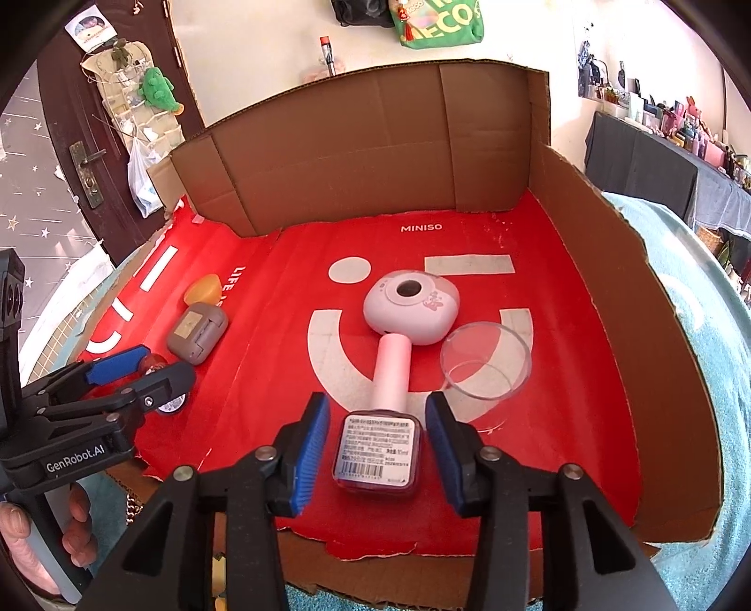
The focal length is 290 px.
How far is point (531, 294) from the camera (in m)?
0.166
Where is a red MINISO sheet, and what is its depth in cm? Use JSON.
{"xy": [423, 228], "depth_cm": 23.3}
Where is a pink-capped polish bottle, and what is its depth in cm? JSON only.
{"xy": [378, 451], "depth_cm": 10.5}
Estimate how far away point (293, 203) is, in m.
0.255
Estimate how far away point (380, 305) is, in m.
0.153
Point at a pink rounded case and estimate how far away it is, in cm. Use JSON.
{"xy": [412, 306], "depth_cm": 14.6}
